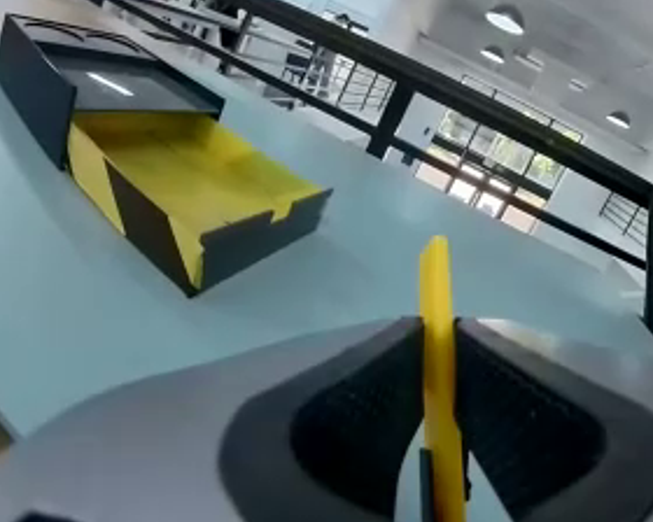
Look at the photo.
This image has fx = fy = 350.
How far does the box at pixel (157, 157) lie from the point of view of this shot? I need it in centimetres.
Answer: I'd say 39.4 cm.
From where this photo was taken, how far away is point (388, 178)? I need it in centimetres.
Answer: Estimated at 70.5 cm.
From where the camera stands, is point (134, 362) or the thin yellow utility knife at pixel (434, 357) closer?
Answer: The thin yellow utility knife at pixel (434, 357), it seems.
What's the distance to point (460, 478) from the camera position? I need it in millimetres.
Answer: Looks like 113 mm.
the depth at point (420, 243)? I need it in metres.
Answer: That's 0.495 m.
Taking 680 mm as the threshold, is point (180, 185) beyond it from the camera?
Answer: no
